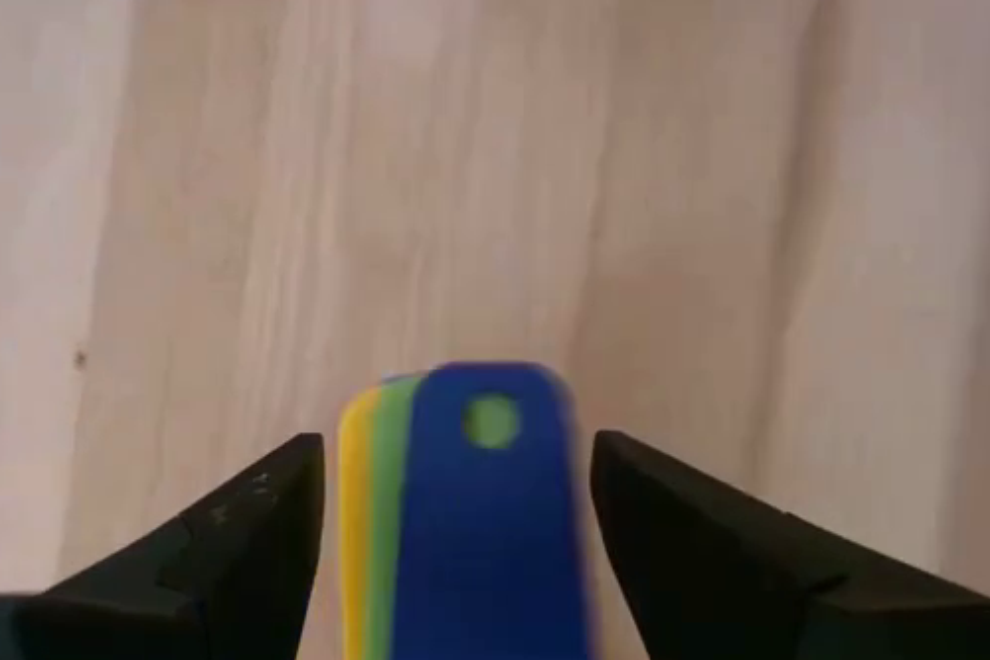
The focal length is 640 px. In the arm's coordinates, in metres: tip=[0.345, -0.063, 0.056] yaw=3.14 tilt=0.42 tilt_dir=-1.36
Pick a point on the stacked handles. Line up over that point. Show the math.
Stacked handles: pixel (467, 524)
Going straight down, the gripper lands at: (461, 463)
Error right in the picture ~ 0.001 m
Error up in the picture ~ -0.009 m
Picture right, in the arm's axes = (cos(yaw), sin(yaw)) = (cos(3.14), sin(3.14)) = (-1.000, 0.002)
Picture up, in the arm's axes = (-sin(yaw), cos(yaw)) = (-0.002, -1.000)
Move = error right * picture right + error up * picture up = 0.001 * (-1.000, 0.002) + (-0.009) * (-0.002, -1.000) = (-0.001, 0.009) m
Target = tip + move = (0.345, -0.063) + (-0.001, 0.009) = (0.344, -0.054) m
Distance to move = sqrt((-0.001)**2 + 0.009**2) = 0.009 m
Lined up before moving (within 0.02 m)? 0.009 < 0.02, so yes
